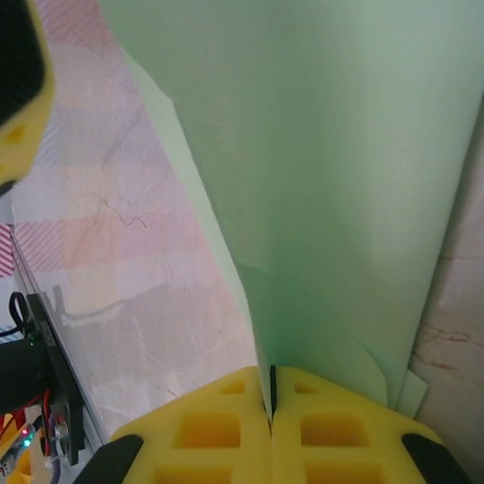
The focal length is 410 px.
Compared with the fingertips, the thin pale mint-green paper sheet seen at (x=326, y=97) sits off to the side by 0.01 m to the right.
